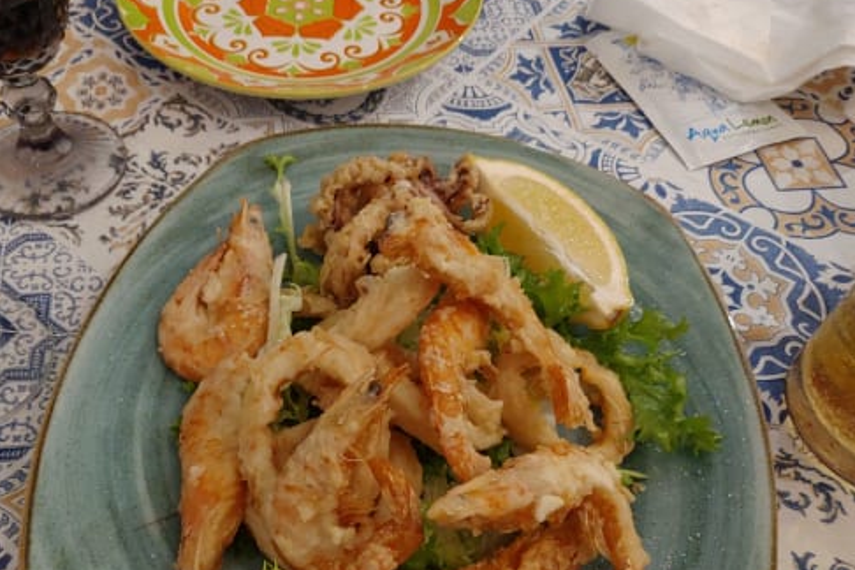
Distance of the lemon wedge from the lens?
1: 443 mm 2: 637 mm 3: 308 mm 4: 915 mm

1: 443 mm

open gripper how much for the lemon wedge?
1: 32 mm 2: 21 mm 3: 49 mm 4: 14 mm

1: 32 mm

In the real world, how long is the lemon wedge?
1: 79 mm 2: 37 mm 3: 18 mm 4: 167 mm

1: 79 mm

